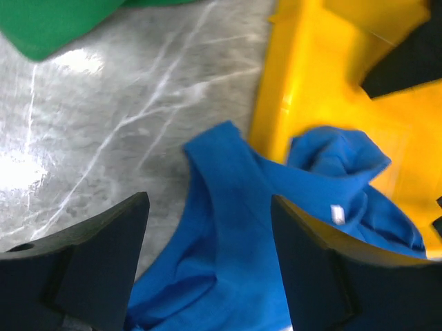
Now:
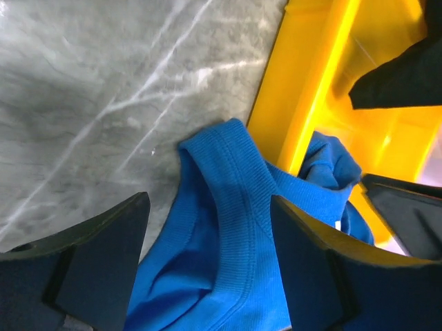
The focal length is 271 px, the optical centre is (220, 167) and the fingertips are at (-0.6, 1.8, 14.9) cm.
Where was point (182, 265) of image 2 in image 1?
[199, 251]
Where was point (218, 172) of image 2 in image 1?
[213, 170]
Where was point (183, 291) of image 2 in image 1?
[200, 274]
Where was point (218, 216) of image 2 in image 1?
[216, 209]
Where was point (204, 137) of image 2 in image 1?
[200, 140]
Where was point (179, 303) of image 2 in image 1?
[196, 286]
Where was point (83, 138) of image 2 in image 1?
[106, 145]
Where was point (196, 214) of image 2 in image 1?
[206, 207]
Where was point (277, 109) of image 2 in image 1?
[269, 110]
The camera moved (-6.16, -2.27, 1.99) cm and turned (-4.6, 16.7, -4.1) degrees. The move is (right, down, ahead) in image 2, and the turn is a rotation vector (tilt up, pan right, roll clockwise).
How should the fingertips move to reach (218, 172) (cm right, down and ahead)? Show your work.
In image 1: (213, 170)
Lens distortion: small
Without the rotation = (213, 170) rotated by (4.6, -16.7, 4.1) degrees = (132, 144)
Disparity in x = 132 - 218 = -86 px
Pixels from centre = 132 - 220 = -88 px
Depth = (focal length · move right - pixels from centre · move ahead) / disparity = (271 · (-6.16) - (-88) · 1.99) / (-86) = (-1669.36 - (-175.12)) / (-86) = -1494.24 / (-86) = 17.4 cm
Right of the camera = (x - centre x) · depth / focal length = (218 - 220) · 17.4 / 271 = -0.1 cm
Down from the camera = (y - centre y) · depth / focal length = (172 - 167) · 17.4 / 271 = 0.3 cm
Offset = (right, down, depth) - fingertips = (-0.1, 0.3, 17.4) - (-0.6, 1.8, 14.9) = (0.5, -1.5, 2.5) cm
Between the fingers? no
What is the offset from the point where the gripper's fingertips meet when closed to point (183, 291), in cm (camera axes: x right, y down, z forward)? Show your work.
In image 1: (200, 274)
Lens distortion: small
Without the rotation = (200, 274) rotated by (4.6, -16.7, 4.1) degrees = (111, 251)
Disparity in x = 111 - 183 = -72 px
Pixels from centre = 111 - 220 = -109 px
Depth = (focal length · move right - pixels from centre · move ahead) / disparity = (271 · (-6.16) - (-109) · 1.99) / (-72) = (-1669.36 - (-216.91)) / (-72) = -1452.45 / (-72) = 20.2 cm
Right of the camera = (x - centre x) · depth / focal length = (183 - 220) · 20.2 / 271 = -2.8 cm
Down from the camera = (y - centre y) · depth / focal length = (291 - 167) · 20.2 / 271 = 9.2 cm
Offset = (right, down, depth) - fingertips = (-2.8, 9.2, 20.2) - (-0.6, 1.8, 14.9) = (-2.2, 7.4, 5.3) cm
Between the fingers? no
